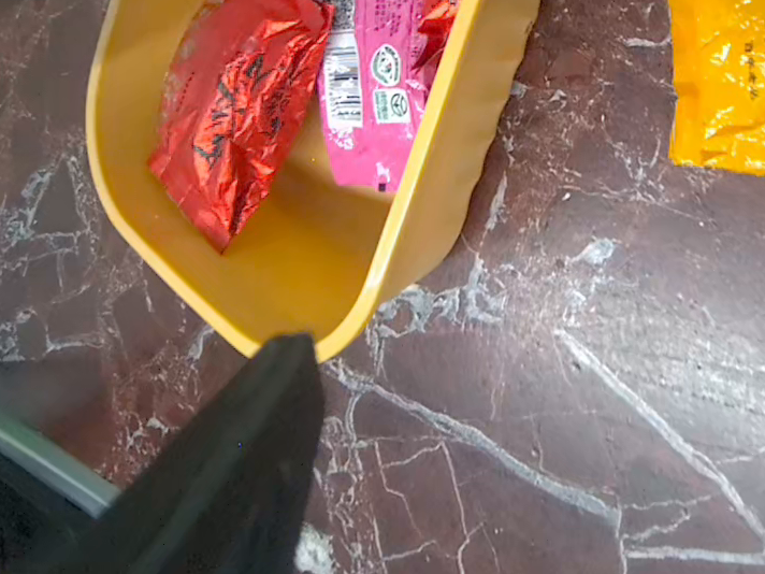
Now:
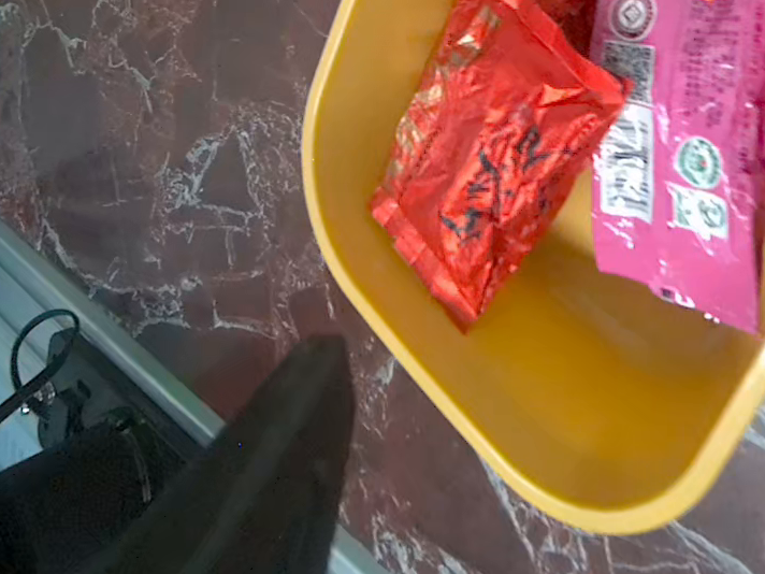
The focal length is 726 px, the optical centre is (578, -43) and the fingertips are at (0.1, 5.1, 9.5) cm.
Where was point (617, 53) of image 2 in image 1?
out of view
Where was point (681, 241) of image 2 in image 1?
[384, 135]
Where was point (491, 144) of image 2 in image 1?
[227, 73]
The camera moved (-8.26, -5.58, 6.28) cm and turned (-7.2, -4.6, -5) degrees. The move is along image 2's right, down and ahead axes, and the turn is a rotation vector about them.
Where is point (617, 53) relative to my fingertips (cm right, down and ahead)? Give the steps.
In image 1: out of view, so can't triangulate
Estimated depth ≈ 21.9 cm
Right of the camera ≈ 1.2 cm
Down from the camera ≈ 2.7 cm
From the fingertips = (right, down, depth) - fingertips = (1.2, 2.7, 21.9) - (0.1, 5.1, 9.5) = (1.1, -2.4, 12.4) cm
If I closed now, would that point be between the fingertips? no
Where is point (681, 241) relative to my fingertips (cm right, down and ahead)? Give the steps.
In image 1: (384, 135)
Lens distortion: small
With the camera's turn undone = (384, 135) rotated by (7.2, 4.6, 5) degrees = (438, 24)
Parallax in x = 438 - 681 = -243 px
Pixels from centre = 438 - 578 = -140 px
Depth = (focal length * move right - pixels from centre * move ahead) / parallax = (726 * (-8.26) - (-140) * 6.28) / (-243) = (-5996.76 - (-879.2)) / (-243) = -5117.56 / (-243) = 21.1 cm
Right of the camera ≈ 3.0 cm
Down from the camera ≈ 7.7 cm
From the fingertips = (right, down, depth) - fingertips = (3.0, 7.7, 21.1) - (0.1, 5.1, 9.5) = (2.9, 2.6, 11.6) cm
If I closed now, would that point be between the fingertips? no
